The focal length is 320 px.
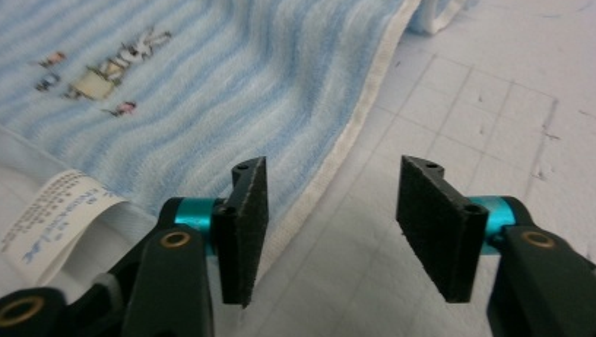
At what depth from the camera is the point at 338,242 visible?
11.4 cm

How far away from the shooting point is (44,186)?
0.409 feet

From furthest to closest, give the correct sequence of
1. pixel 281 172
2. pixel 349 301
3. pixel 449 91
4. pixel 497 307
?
pixel 449 91 → pixel 281 172 → pixel 349 301 → pixel 497 307

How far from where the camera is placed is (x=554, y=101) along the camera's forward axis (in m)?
0.145

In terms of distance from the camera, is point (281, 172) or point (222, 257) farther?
point (281, 172)

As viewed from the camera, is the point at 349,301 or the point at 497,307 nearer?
the point at 497,307

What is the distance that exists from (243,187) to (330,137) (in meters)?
0.066

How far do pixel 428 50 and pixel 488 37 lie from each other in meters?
0.035

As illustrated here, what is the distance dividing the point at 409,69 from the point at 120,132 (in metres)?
0.141

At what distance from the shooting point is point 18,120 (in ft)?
0.488

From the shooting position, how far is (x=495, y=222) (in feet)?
0.240

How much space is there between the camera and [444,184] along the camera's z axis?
0.079 m

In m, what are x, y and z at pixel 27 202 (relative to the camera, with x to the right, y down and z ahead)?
(-0.107, 0.013, 0.126)

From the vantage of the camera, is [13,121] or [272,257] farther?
[13,121]

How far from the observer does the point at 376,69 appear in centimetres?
13.8

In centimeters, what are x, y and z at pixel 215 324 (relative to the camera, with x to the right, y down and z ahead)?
(-2.7, 5.0, 10.2)

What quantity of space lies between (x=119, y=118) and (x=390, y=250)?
0.433 ft

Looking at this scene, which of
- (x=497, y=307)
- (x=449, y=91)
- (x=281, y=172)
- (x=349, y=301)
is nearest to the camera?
(x=497, y=307)

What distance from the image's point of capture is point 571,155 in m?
0.130

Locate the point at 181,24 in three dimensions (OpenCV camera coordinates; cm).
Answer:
(-6.7, -8.3, 18.3)

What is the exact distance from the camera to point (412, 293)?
104 millimetres

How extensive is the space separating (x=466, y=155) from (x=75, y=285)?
15.5 centimetres

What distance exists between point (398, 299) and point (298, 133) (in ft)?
0.250
